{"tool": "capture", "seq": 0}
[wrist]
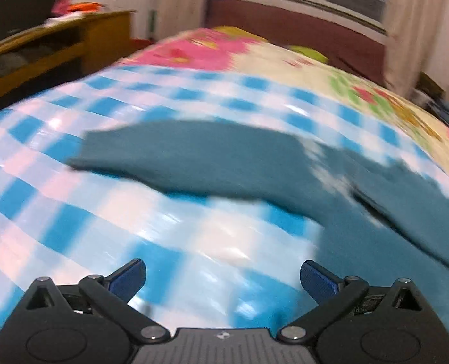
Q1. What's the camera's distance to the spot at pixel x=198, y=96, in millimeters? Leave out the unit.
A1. 433

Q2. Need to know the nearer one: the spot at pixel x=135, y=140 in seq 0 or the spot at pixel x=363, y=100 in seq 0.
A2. spot at pixel x=135, y=140 in seq 0

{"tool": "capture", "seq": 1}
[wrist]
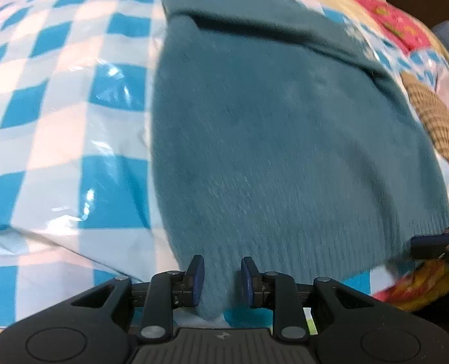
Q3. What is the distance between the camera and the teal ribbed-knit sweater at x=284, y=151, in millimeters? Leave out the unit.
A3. 217

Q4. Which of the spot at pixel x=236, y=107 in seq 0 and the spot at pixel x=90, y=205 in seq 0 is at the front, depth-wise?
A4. spot at pixel x=90, y=205 in seq 0

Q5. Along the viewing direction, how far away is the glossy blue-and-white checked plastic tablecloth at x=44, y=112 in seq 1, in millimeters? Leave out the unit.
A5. 175

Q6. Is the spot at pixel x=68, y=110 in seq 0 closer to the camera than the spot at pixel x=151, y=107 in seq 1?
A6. No

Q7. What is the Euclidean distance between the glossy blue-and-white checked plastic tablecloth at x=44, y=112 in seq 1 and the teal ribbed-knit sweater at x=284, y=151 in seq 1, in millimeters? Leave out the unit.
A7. 235

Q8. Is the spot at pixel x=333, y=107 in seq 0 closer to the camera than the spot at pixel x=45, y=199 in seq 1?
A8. No

